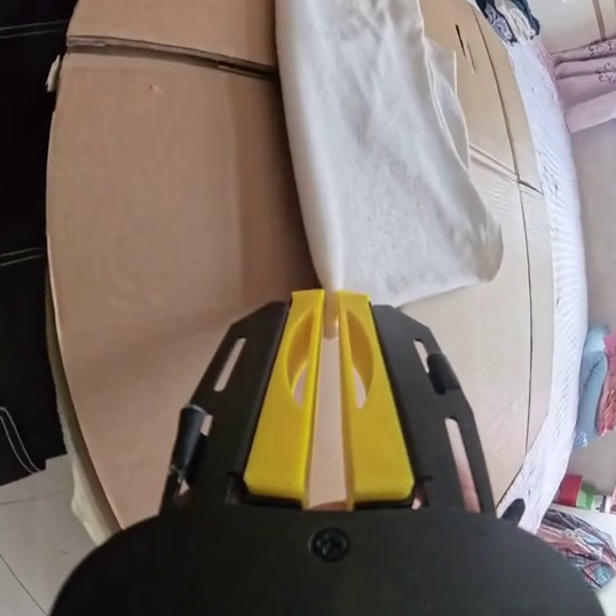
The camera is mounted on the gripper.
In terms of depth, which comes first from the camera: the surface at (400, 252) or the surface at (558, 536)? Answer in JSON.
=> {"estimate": "surface at (400, 252)"}
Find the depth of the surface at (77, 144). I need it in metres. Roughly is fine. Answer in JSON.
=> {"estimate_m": 0.21}
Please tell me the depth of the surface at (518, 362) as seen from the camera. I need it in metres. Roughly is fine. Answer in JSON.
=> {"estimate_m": 0.83}
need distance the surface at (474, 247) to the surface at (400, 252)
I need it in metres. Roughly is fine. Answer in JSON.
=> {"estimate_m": 0.20}
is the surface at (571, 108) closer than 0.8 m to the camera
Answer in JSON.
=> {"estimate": false}
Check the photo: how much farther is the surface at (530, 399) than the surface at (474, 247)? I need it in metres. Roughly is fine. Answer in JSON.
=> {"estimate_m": 0.45}
